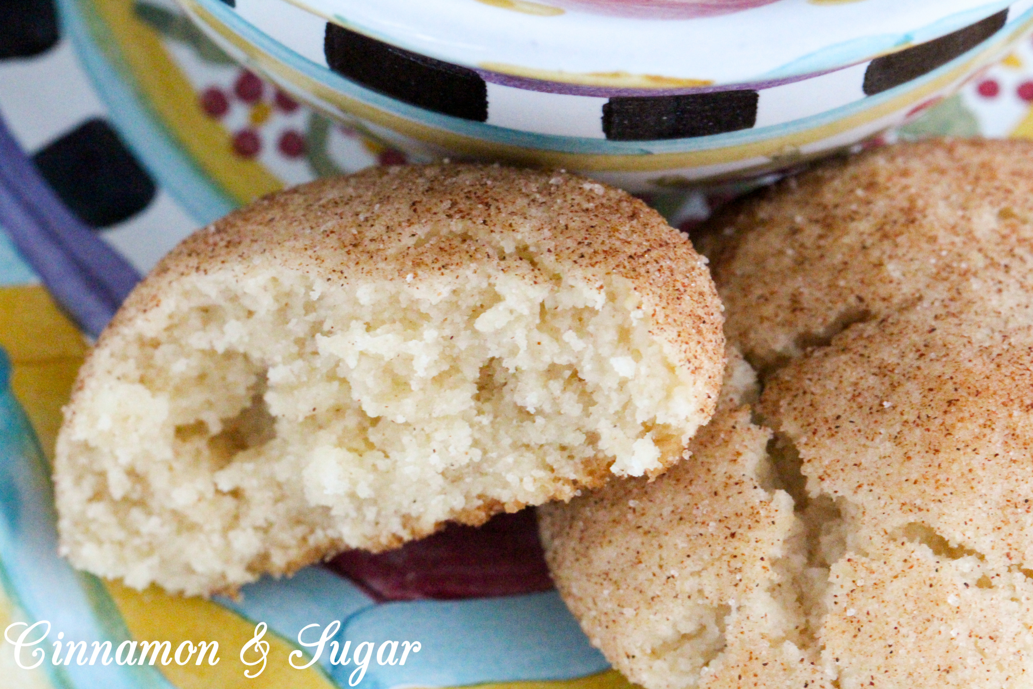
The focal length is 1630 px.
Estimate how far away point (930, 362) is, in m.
0.157
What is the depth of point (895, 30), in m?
0.145
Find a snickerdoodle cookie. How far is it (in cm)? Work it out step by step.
Position in the image: (380, 372)
Endpoints: (60, 465), (705, 279)
Apparent size = √((705 - 60)² + (465 - 279)²) = 671 px
Real size ≈ 6.5 cm
Depth = focal length · real size / apparent size = 1630 · 6.5 / 671 = 15.8 cm
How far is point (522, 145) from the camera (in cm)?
16.2
